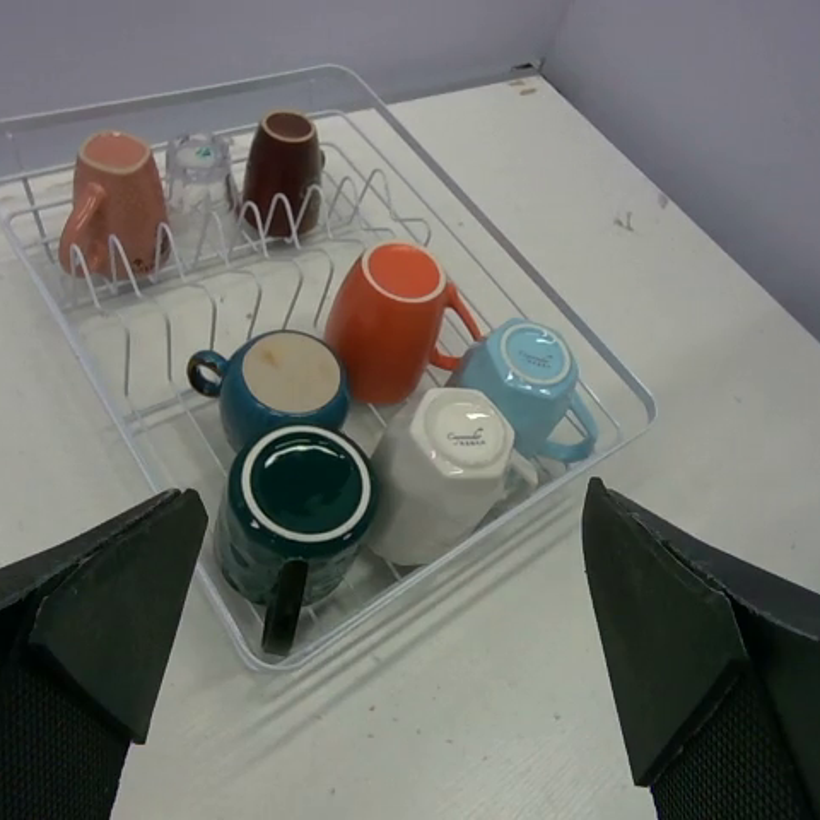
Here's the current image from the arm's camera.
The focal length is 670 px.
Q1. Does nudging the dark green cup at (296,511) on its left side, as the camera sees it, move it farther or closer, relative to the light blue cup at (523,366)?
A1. closer

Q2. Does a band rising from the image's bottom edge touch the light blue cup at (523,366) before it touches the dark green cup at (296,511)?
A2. no

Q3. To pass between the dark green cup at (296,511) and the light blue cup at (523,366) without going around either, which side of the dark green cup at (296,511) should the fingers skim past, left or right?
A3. right

